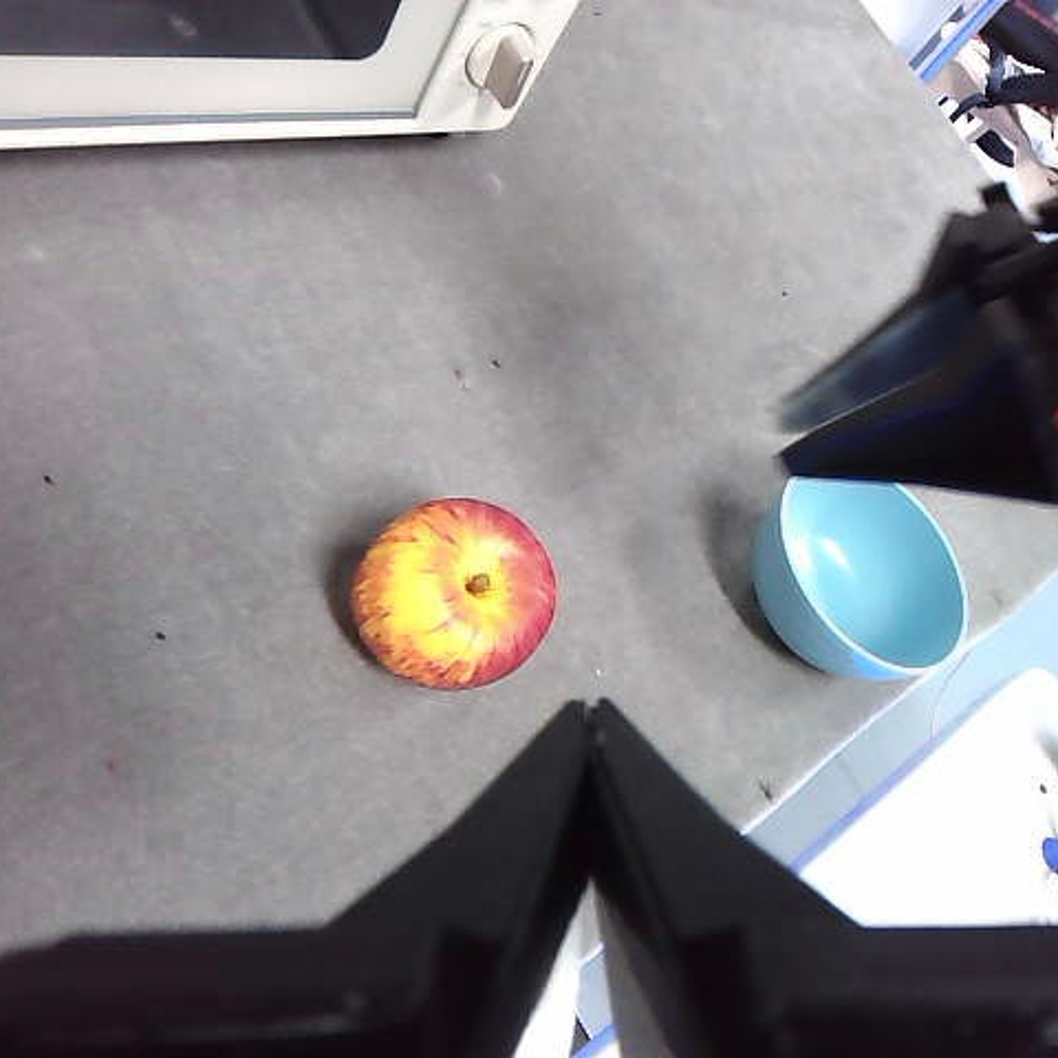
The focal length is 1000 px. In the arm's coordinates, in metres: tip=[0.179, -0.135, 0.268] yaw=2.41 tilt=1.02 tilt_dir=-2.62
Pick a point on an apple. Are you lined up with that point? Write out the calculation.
Apple: at (455, 591)
Going straight down, the gripper lands at: (214, 1033)
Error right in the image ≈ 0.049 m
Error up in the image ≈ 0.146 m
Image right, in the arm's axes = (cos(yaw), sin(yaw)) = (cos(2.41), sin(2.41)) = (-0.744, 0.668)
Image up, in the arm's axes = (-sin(yaw), cos(yaw)) = (-0.668, -0.744)
Move = error right × image right + error up × image up = 0.049 × (-0.744, 0.668) + 0.146 × (-0.668, -0.744) = (-0.134, -0.076) m
New position = tip + move = (0.179, -0.135) + (-0.134, -0.076) = (0.045, -0.211) m
Length of the move = √((-0.134)² + (-0.076)²) = 0.154 m
Lined up (within 0.02 m)? 0.154 ≥ 0.02, so no
